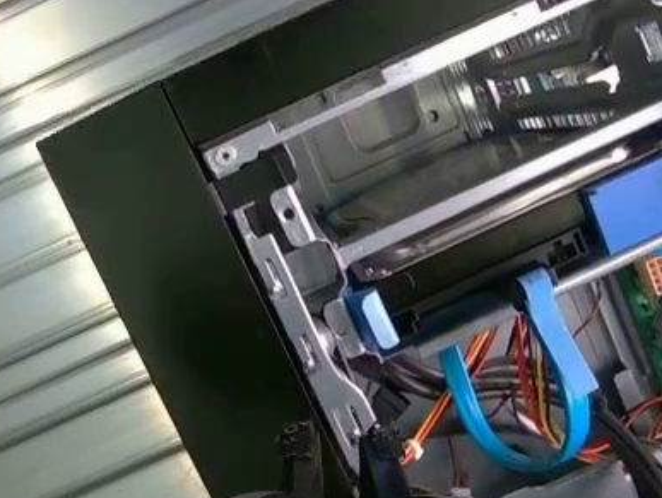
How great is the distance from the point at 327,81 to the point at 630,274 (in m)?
0.252

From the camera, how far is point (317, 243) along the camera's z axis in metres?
0.199

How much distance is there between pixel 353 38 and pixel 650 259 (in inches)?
9.56

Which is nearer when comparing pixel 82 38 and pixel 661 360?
pixel 82 38

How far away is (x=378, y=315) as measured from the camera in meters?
0.193

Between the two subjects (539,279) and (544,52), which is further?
(544,52)

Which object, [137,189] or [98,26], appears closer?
[137,189]

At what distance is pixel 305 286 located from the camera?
201 mm

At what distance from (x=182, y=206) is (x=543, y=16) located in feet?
0.355

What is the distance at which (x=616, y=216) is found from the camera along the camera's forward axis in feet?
0.662

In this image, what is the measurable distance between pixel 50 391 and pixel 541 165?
0.279m

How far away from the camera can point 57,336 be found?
13.80 inches

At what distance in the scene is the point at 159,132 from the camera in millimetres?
168

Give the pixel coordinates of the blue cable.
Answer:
(474, 428)

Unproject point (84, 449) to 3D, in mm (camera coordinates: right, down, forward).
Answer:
(-132, 107, 362)

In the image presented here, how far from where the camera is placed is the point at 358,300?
0.194 meters

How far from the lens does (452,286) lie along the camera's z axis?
8.04 inches

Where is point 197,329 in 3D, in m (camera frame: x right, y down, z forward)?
(-0.035, 0.021, 0.178)
